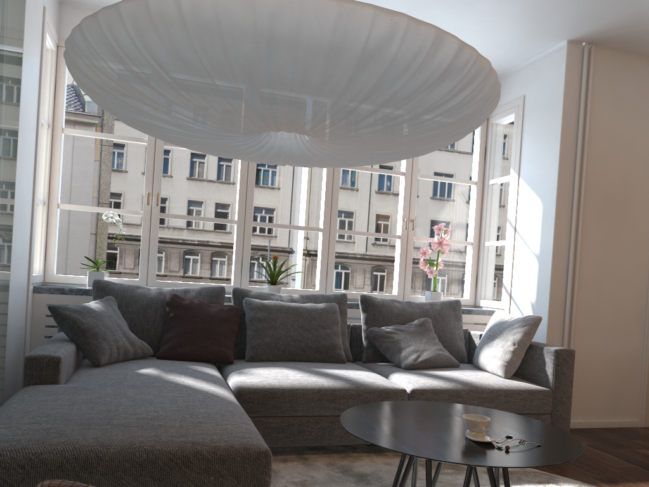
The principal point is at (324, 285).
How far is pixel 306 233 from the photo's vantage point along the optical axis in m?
55.3

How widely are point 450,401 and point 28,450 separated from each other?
2.18m

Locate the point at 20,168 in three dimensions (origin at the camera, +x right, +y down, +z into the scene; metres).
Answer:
(-1.68, -0.64, 3.10)

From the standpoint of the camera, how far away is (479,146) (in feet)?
16.1

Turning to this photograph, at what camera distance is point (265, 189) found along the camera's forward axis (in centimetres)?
5787

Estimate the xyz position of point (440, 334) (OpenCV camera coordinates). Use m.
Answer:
(0.84, 0.35, 4.03)

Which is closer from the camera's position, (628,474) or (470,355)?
(628,474)

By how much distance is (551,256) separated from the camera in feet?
13.3

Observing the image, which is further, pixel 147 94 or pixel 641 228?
pixel 641 228

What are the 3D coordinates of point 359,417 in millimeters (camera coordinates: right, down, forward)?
(129, 491, 2089)

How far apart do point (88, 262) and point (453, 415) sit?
2356 inches

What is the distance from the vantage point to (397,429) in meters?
1.95

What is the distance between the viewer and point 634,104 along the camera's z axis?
13.8 ft

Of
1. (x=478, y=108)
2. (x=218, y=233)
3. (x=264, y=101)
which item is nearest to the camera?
(x=264, y=101)

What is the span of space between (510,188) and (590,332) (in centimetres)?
128

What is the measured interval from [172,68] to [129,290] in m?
2.28

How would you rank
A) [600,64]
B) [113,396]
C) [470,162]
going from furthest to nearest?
[470,162], [600,64], [113,396]

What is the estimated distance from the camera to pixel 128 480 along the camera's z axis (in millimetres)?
1728

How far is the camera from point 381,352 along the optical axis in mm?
3745

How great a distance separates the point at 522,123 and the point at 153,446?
3.84 m

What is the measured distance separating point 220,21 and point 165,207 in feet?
196

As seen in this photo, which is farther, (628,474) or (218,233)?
(218,233)

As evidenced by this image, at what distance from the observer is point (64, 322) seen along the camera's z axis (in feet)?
9.77
